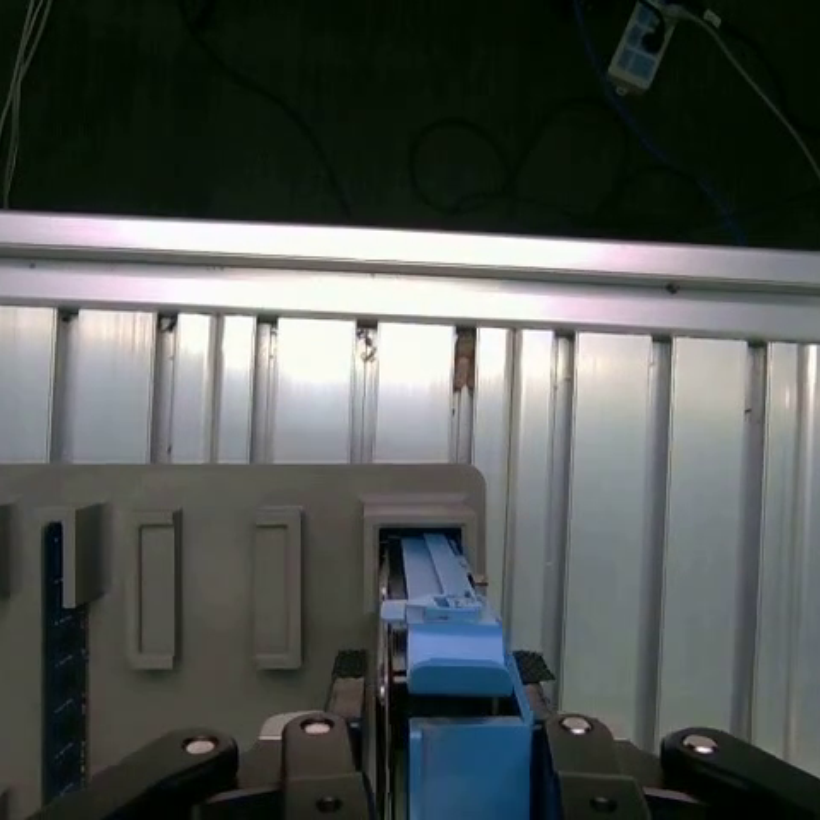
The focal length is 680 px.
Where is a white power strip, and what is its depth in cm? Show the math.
Pixel: (634, 67)
Opposite edges: (620, 43), (659, 60)
Size in the image = sqrt((659 - 620)**2 + (60 - 43)**2) = 43 px
Actual size ~ 7.1 cm
Depth = focal length * actual size / size in the image = 680 * 7.1 / 43 = 112.3 cm
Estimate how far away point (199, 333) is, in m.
0.272
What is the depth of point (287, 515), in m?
0.255
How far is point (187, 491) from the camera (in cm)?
26.0
